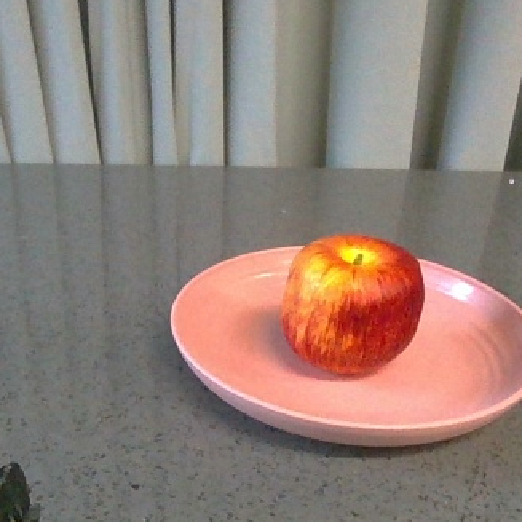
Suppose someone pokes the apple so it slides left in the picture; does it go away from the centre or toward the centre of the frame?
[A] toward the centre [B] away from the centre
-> [A]
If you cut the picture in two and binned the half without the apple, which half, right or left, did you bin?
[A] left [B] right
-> [A]
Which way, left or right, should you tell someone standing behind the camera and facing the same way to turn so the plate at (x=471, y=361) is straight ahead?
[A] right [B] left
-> [A]
